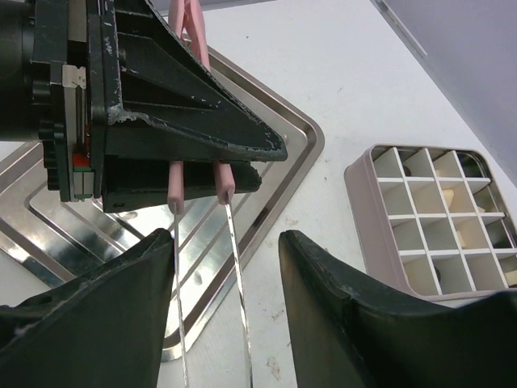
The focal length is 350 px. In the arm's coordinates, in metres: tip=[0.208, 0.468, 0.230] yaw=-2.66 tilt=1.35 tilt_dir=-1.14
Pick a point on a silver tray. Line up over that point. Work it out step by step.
Silver tray: at (59, 236)
Where the gripper would land: (176, 312)
Offset right in the image ≈ -0.120 m
Offset up in the image ≈ 0.065 m
Image right, in the arm's axes = (cos(yaw), sin(yaw)) = (cos(-2.66), sin(-2.66)) = (-0.886, -0.463)
Image up, in the arm's axes = (-sin(yaw), cos(yaw)) = (0.463, -0.886)
Move = offset right * image right + offset up * image up = -0.120 * (-0.886, -0.463) + 0.065 * (0.463, -0.886) = (0.136, -0.002) m
New position = tip + move = (0.208, 0.468) + (0.136, -0.002) = (0.344, 0.466) m
Distance to move = sqrt(0.136^2 + (-0.002)^2) = 0.136 m
Already lined up (within 0.02 m)? 0.136 >= 0.02, so no
